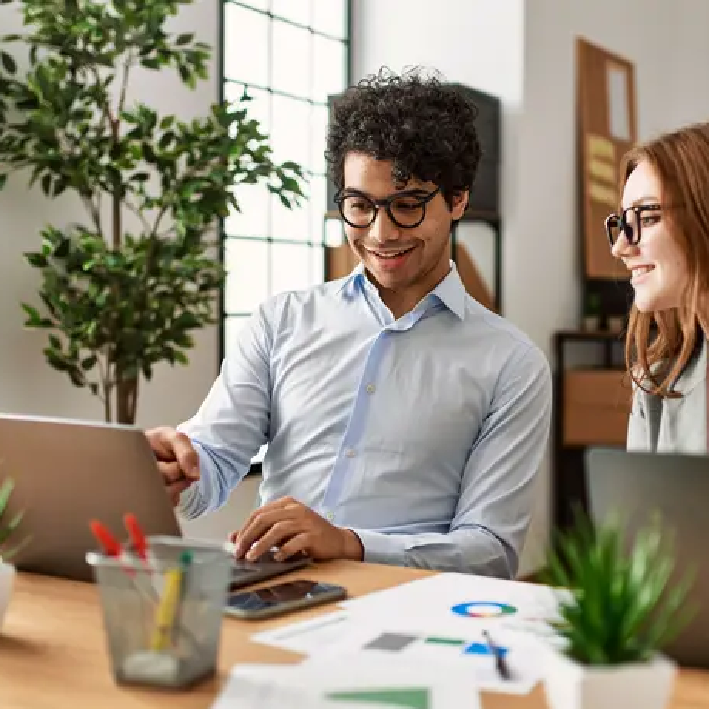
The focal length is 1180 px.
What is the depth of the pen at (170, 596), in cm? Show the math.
Edge pixels: (183, 552), (160, 652)
True size across the line of sight ≈ 9.2 cm
Size in pixels = √((183 − 160)² + (652 − 552)²) = 103 px
Depth = focal length × true size ÷ size in pixels = 1180 × 9.2 ÷ 103 = 105.4 cm
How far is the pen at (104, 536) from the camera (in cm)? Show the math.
Edge pixels: (90, 522), (118, 556)
True size across the line of sight ≈ 4.2 cm
Size in pixels = √((118 − 90)² + (556 − 522)²) = 44 px
Depth = focal length × true size ÷ size in pixels = 1180 × 4.2 ÷ 44 = 112.6 cm
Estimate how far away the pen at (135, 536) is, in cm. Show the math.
Edge pixels: (131, 513), (140, 559)
True size across the line of sight ≈ 4.4 cm
Size in pixels = √((140 − 131)² + (559 − 513)²) = 47 px
Depth = focal length × true size ÷ size in pixels = 1180 × 4.4 ÷ 47 = 110.5 cm
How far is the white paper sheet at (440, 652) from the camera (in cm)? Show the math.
Edge pixels: (331, 643), (540, 678)
True size across the line of sight ≈ 21.2 cm
Size in pixels = √((540 − 331)² + (678 − 643)²) = 212 px
Depth = focal length × true size ÷ size in pixels = 1180 × 21.2 ÷ 212 = 118.0 cm
